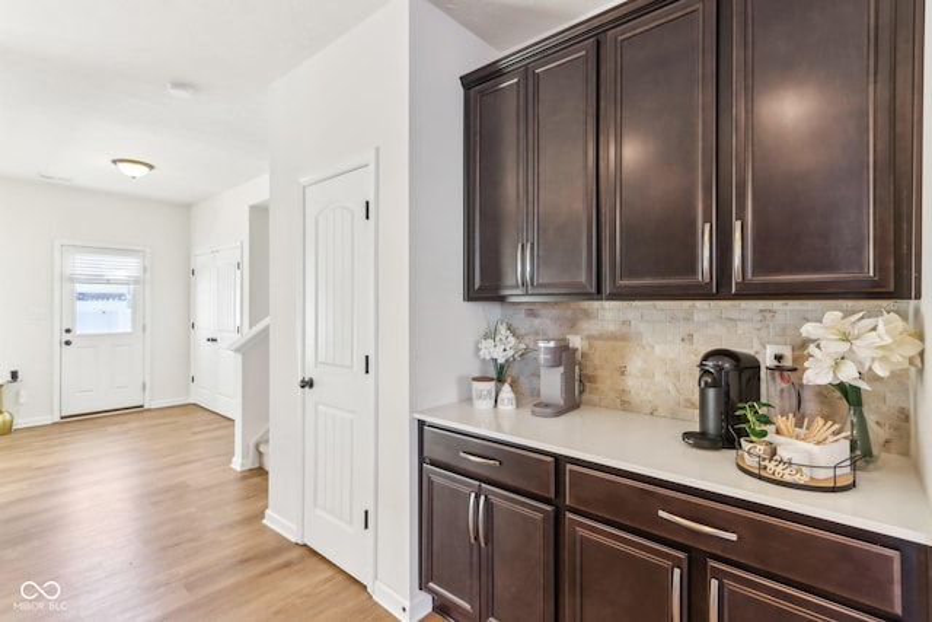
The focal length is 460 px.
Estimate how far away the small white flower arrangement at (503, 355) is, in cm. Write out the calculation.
Opposite edges: (479, 358), (512, 326)
Physical size ≈ 22.3 cm
Size in the image = √((512 − 479)² + (358 − 326)²) = 46 px
Distance = focal length × physical size ÷ size in the image = 460 × 22.3 ÷ 46 = 223.0 cm
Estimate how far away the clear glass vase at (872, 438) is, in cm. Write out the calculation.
Opposite edges: (864, 406), (873, 470)
Physical size ≈ 19.6 cm
Size in the image = √((873 − 864)² + (470 − 406)²) = 65 px
Distance = focal length × physical size ÷ size in the image = 460 × 19.6 ÷ 65 = 138.7 cm
